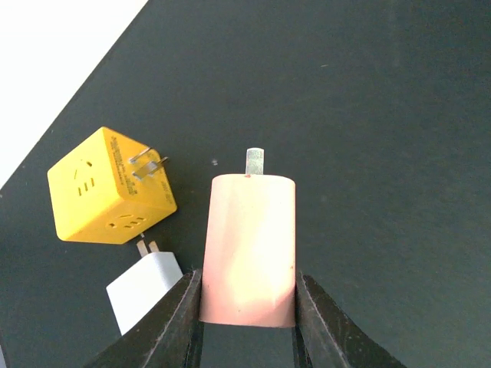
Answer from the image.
Turn this photo 90° to the right: does the yellow cube at x=111, y=186 end up above or below the pink plug?
=> Above.
To stretch a string straight from the camera to one object, which needs the longer string, the white adapter or the pink plug?
=> The white adapter.
If the camera focused exactly on the white adapter, would the pink plug be blurred because it lies behind the focus or in front of the focus?
=> In front of the focus.
In the horizontal range covered by the white adapter and the pink plug, is the pink plug at the right or left end?
=> Right.
Suppose two grippers wait at opposite side edges of the image. Which one, left or right, has the longer reach to the yellow cube at x=111, y=186?
=> Right.
